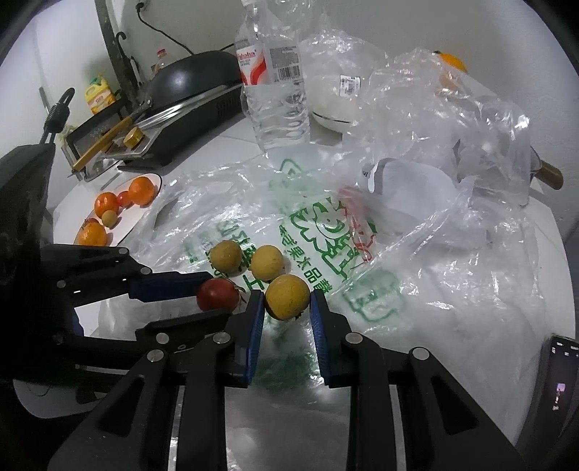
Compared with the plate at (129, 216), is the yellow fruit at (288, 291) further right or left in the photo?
Right
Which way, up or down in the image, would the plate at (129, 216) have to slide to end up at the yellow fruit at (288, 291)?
Down
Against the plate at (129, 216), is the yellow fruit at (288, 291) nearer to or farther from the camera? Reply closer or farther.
Closer
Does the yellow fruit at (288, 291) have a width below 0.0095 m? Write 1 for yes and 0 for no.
0
